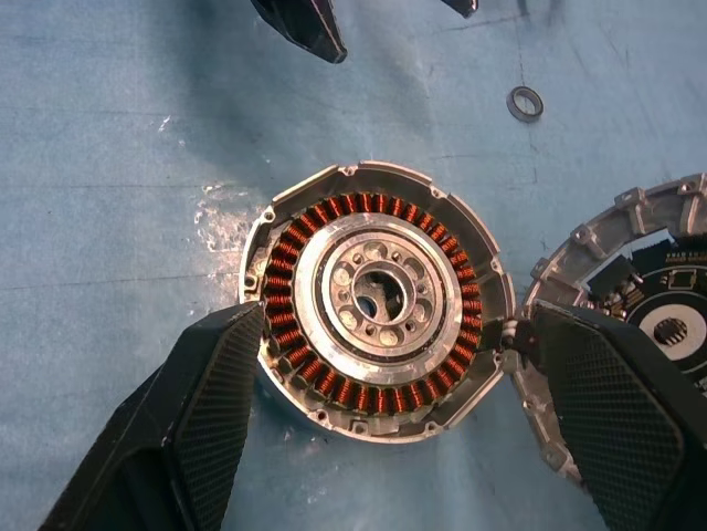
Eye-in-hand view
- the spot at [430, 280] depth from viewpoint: 0.153 metres.
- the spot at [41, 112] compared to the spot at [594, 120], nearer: The spot at [41, 112].
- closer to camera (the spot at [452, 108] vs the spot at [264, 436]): The spot at [264, 436].
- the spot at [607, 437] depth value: 0.076 metres.
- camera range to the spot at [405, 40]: 0.229 metres.
